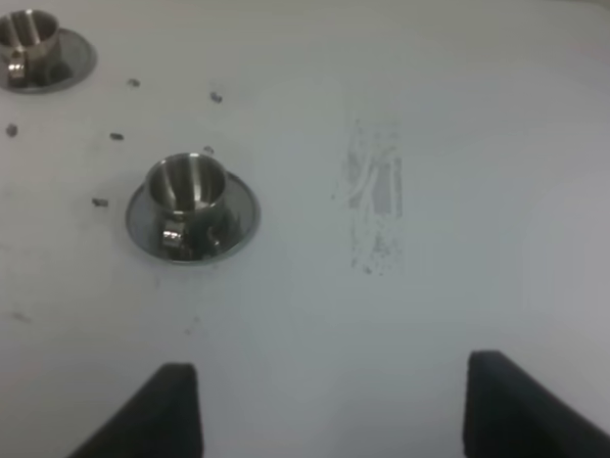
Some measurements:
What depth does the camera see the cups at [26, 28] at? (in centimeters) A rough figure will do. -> The cups at [26, 28] sits 56 cm from the camera.
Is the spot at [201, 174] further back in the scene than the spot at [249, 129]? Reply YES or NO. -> NO
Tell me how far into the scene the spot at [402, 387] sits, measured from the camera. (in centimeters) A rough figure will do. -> From where the picture was taken, the spot at [402, 387] is about 39 cm away.
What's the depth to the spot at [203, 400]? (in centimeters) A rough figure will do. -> In camera coordinates, the spot at [203, 400] has a depth of 38 cm.
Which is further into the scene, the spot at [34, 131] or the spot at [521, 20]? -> In terms of distance to the camera, between the spot at [34, 131] and the spot at [521, 20] the larger belongs to the spot at [521, 20].
